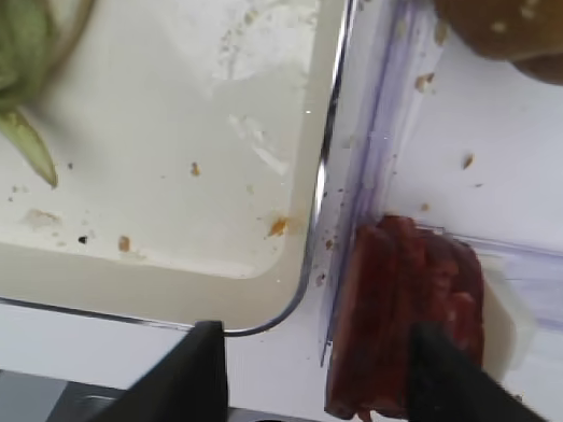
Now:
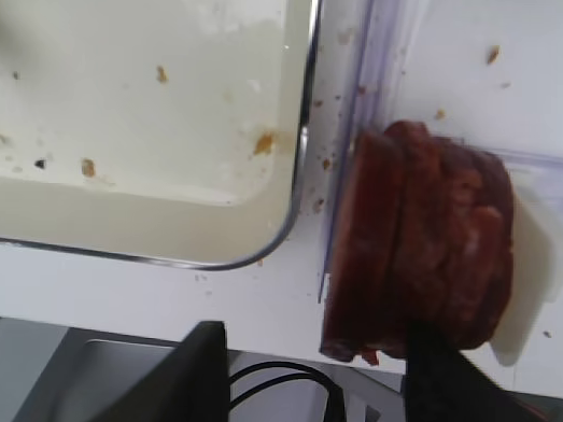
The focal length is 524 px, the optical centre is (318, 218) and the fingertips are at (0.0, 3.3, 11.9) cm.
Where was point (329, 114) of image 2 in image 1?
[333, 204]
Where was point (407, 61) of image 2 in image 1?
[398, 164]
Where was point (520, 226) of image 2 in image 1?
[489, 306]
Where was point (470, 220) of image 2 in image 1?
[449, 302]
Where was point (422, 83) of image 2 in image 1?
[410, 181]
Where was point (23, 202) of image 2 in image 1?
[65, 273]
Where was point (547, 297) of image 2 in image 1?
[510, 366]
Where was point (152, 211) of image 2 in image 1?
[176, 282]
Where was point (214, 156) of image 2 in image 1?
[234, 236]
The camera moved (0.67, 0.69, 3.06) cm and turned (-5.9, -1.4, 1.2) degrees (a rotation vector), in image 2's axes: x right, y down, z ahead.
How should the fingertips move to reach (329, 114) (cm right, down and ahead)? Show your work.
Match in image 1: (333, 204)
Lens distortion: small
With the camera's turn undone = (333, 204) rotated by (5.9, 1.4, -1.2) degrees = (345, 149)
Shift in y = 149 − 114 = 35 px
Pixels from centre = 149 − 218 = -69 px
Depth = (focal length × move down − pixels from centre × move ahead) ÷ shift = (524 × 0.69 − (-69) × 3.06) ÷ 35 = (361.56 − (-211.14)) ÷ 35 = 572.7 ÷ 35 = 16.4 cm
Right of the camera = (x − centre x) × depth ÷ focal length = (329 − 318) × 16.4 ÷ 524 = 0.3 cm
Down from the camera = (y − centre y) × depth ÷ focal length = (114 − 218) × 16.4 ÷ 524 = -3.3 cm
From the fingertips = (right, down, depth) − fingertips = (0.3, -3.3, 16.4) − (0.0, 3.3, 11.9) = (0.3, -6.6, 4.5) cm
If I closed now, would that point be between the fingertips? no
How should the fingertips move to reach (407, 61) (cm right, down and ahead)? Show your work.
Match in image 1: (398, 164)
Lens distortion: small
With the camera's turn undone = (398, 164) rotated by (5.9, 1.4, -1.2) degrees = (411, 107)
Shift in y = 107 − 61 = 46 px
Pixels from centre = 107 − 218 = -111 px
Depth = (focal length × move down − pixels from centre × move ahead) ÷ shift = (524 × 0.69 − (-111) × 3.06) ÷ 46 = (361.56 − (-339.66)) ÷ 46 = 701.22 ÷ 46 = 15.2 cm
Right of the camera = (x − centre x) × depth ÷ focal length = (407 − 318) × 15.2 ÷ 524 = 2.6 cm
Down from the camera = (y − centre y) × depth ÷ focal length = (61 − 218) × 15.2 ÷ 524 = -4.6 cm
From the fingertips = (right, down, depth) − fingertips = (2.6, -4.6, 15.2) − (0.0, 3.3, 11.9) = (2.6, -7.9, 3.3) cm
If I closed now, would that point be between the fingertips? no
